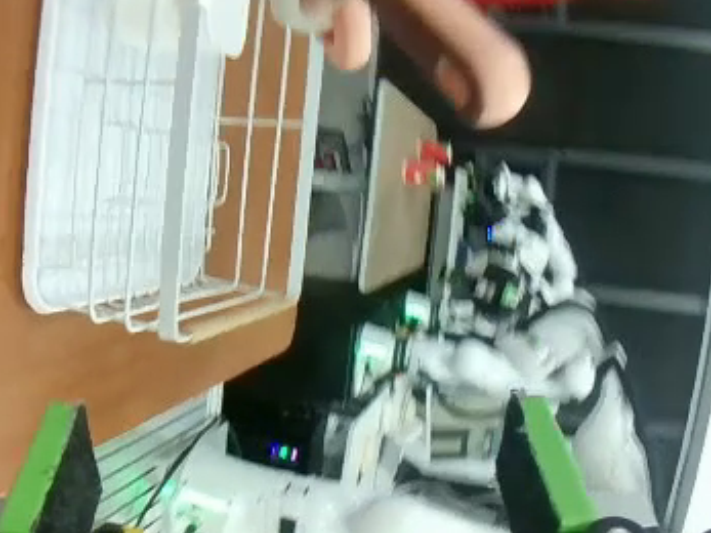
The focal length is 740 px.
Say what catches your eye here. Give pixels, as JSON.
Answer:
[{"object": "roller", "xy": [435, 48]}, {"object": "rack", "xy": [158, 101]}]

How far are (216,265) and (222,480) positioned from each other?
0.38 m

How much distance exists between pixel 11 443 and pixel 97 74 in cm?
32.4

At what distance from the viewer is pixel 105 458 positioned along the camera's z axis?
874 millimetres

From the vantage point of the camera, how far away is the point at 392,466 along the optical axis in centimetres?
283.3

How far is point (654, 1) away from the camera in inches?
171.17

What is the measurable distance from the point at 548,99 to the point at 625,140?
0.57 meters

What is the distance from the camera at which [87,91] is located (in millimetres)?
591

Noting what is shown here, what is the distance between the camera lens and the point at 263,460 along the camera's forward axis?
2.97 meters

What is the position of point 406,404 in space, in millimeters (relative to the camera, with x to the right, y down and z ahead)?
(197, 522, 2772)

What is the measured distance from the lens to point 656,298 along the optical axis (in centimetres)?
447.0

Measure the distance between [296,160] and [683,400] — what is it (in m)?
4.08

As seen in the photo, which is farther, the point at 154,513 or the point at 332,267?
the point at 332,267

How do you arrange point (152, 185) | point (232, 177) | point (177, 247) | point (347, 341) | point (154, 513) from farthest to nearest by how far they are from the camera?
point (347, 341), point (154, 513), point (232, 177), point (152, 185), point (177, 247)

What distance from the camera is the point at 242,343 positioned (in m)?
1.04

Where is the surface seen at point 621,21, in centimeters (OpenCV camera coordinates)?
(175.0, -154.6, 442.8)

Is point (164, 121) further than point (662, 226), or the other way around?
point (662, 226)

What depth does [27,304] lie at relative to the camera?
55.7 cm
